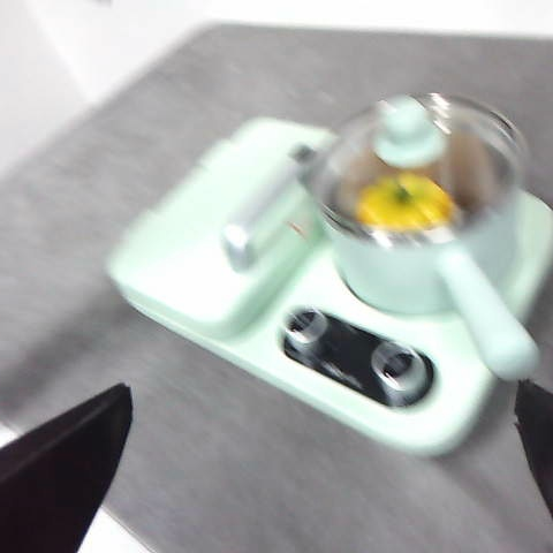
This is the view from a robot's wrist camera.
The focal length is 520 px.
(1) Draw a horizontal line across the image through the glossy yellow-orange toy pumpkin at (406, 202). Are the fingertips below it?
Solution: yes
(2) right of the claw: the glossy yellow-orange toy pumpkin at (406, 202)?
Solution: yes
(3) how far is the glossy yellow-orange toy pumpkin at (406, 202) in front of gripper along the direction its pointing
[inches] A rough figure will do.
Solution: 12 inches
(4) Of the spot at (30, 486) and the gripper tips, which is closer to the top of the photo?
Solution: the gripper tips
